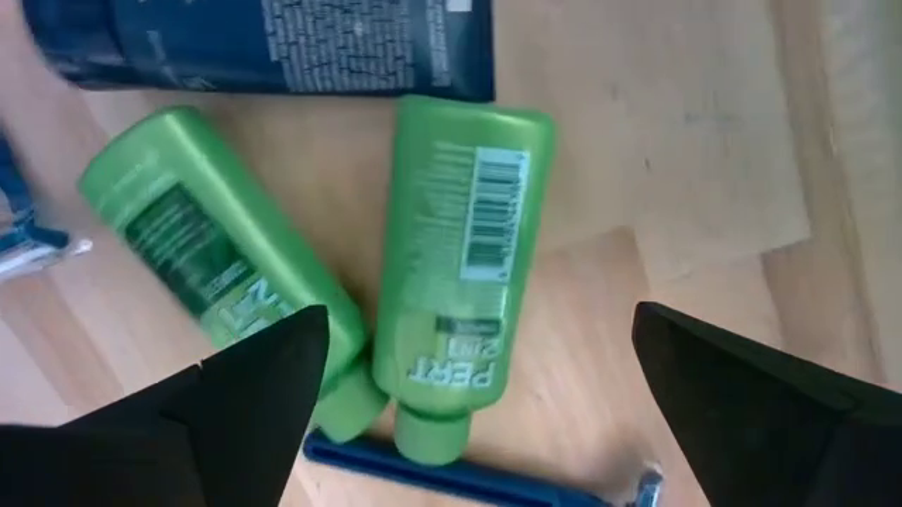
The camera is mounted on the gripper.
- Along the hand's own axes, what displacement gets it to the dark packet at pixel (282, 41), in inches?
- In the end effector's own frame, reaching the dark packet at pixel (282, 41) takes a move of 1.9 inches to the left, 2.5 inches up and 0.7 inches forward.
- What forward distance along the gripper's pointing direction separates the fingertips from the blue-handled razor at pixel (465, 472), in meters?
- Around 0.020 meters to go.
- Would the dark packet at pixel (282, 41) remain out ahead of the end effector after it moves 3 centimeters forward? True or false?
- False
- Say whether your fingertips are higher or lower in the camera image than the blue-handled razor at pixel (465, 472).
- In the camera image, the fingertips appear higher than the blue-handled razor at pixel (465, 472).
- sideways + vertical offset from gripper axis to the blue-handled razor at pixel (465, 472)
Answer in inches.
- Move 0.2 inches to the left and 2.6 inches down.
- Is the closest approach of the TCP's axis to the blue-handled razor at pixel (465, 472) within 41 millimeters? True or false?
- False
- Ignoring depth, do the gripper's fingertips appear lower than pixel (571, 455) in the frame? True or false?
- False.
